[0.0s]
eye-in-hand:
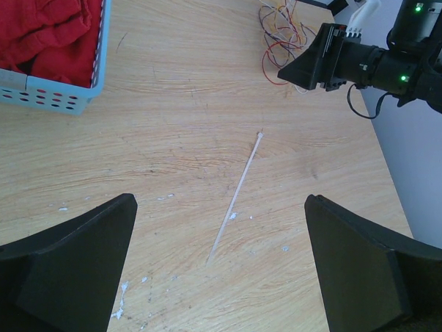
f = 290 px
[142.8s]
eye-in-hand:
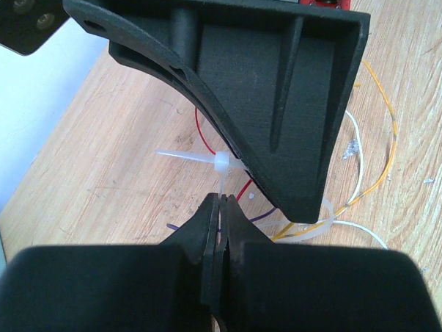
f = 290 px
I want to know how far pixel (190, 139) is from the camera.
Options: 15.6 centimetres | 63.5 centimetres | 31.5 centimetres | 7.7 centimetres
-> 31.5 centimetres
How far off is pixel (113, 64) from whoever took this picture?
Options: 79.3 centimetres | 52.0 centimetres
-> 52.0 centimetres
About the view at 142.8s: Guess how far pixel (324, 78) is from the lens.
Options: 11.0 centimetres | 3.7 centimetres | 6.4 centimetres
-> 11.0 centimetres
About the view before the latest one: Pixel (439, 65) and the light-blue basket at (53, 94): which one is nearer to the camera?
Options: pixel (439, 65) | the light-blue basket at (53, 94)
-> the light-blue basket at (53, 94)
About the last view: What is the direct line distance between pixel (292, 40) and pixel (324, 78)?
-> 2.1 centimetres
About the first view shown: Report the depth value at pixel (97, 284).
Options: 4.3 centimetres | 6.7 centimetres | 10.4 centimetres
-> 10.4 centimetres
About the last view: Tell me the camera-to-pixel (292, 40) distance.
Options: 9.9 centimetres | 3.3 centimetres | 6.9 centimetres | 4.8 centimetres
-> 9.9 centimetres
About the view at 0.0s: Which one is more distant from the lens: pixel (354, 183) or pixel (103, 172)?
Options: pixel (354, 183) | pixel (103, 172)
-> pixel (354, 183)
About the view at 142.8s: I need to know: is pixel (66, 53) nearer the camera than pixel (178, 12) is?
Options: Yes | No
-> No
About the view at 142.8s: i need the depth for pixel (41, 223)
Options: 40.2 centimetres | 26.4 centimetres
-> 40.2 centimetres
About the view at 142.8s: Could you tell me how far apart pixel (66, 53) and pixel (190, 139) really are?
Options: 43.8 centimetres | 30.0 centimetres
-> 43.8 centimetres
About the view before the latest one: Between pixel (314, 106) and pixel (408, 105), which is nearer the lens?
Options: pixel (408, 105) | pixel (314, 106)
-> pixel (314, 106)
